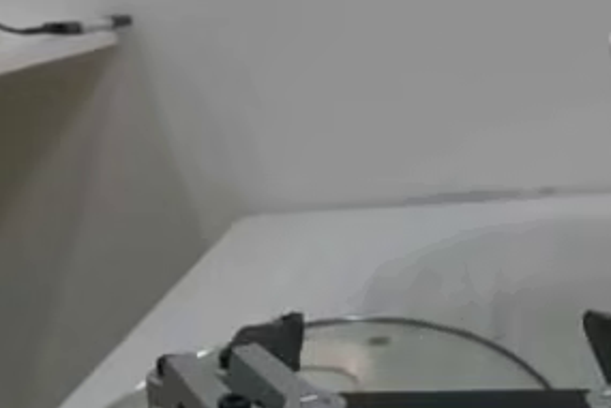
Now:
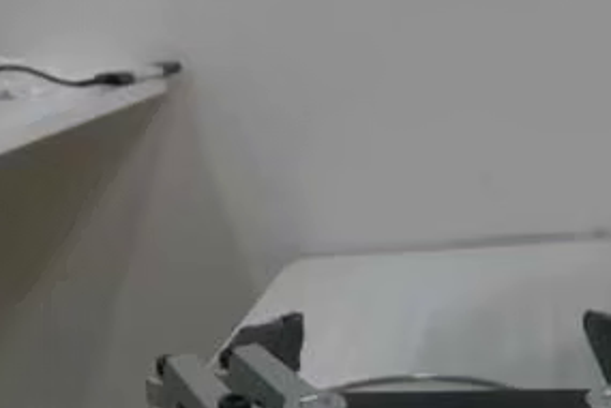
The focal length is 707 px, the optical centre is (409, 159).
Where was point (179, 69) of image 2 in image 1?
[129, 22]
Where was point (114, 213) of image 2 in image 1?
[63, 169]
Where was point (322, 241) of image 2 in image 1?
[274, 198]
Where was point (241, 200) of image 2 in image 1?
[192, 156]
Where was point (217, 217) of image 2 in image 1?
[168, 174]
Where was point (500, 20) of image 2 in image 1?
out of view
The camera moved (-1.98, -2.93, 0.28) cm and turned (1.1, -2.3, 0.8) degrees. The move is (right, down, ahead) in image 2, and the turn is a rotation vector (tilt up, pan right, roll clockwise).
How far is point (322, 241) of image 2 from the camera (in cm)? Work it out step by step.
In image 1: (274, 198)
Lens distortion: small
With the camera's turn undone = (274, 198) rotated by (-1.1, 2.3, -0.8) degrees = (304, 213)
Disparity in y = 213 - 241 = -28 px
Pixels from centre = 213 - 159 = 54 px
Depth = (focal length * move down - pixels from centre * move ahead) / disparity = (707 * (-2.93) - 54 * 0.28) / (-28) = (-2071.51 - 15.12) / (-28) = -2086.63 / (-28) = 74.5 cm
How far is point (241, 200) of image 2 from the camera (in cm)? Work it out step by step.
In image 1: (192, 156)
Lens distortion: small
With the camera's turn undone = (192, 156) rotated by (-1.1, 2.3, -0.8) degrees = (223, 172)
Disparity in y = 172 - 200 = -28 px
Pixels from centre = 172 - 159 = 13 px
Depth = (focal length * move down - pixels from centre * move ahead) / disparity = (707 * (-2.93) - 13 * 0.28) / (-28) = (-2071.51 - 3.64) / (-28) = -2075.15 / (-28) = 74.1 cm
